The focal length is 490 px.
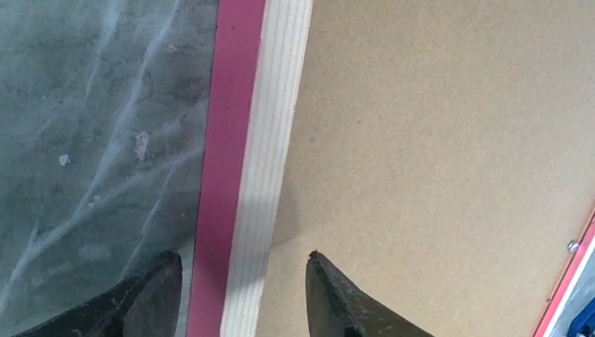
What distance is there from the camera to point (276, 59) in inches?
4.77

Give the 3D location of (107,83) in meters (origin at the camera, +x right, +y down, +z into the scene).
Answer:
(-0.045, -0.020, 0.114)

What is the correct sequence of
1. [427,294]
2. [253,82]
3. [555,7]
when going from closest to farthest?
[253,82]
[555,7]
[427,294]

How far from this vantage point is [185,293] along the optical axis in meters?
0.153

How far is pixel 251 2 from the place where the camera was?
117 millimetres

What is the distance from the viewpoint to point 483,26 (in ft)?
0.616

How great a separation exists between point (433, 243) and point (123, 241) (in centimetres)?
15.0

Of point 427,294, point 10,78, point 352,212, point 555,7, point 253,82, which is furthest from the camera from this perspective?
point 427,294

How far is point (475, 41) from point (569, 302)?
0.398 meters

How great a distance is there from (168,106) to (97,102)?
0.019 meters

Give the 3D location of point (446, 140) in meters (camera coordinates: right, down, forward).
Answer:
(0.060, -0.011, 0.204)

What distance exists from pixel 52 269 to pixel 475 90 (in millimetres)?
166

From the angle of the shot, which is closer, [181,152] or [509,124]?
[181,152]

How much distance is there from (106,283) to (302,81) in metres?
0.081

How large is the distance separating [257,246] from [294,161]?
29 millimetres

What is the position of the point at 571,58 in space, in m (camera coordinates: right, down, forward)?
(0.129, -0.052, 0.244)

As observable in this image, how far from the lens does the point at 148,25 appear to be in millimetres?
116

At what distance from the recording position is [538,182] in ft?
0.927

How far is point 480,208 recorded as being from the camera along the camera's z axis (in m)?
0.250

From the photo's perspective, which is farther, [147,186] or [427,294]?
[427,294]

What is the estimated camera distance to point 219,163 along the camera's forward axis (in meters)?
0.135

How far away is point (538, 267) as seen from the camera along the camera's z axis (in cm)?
34.6
